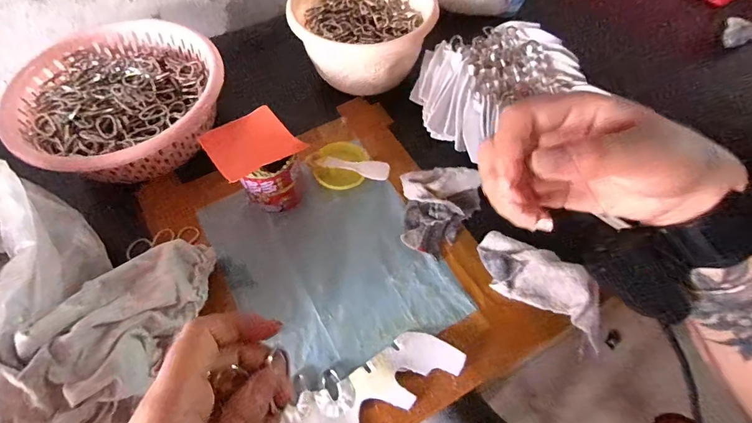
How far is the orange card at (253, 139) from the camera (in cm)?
41.5
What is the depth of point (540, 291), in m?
0.390
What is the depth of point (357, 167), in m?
0.471
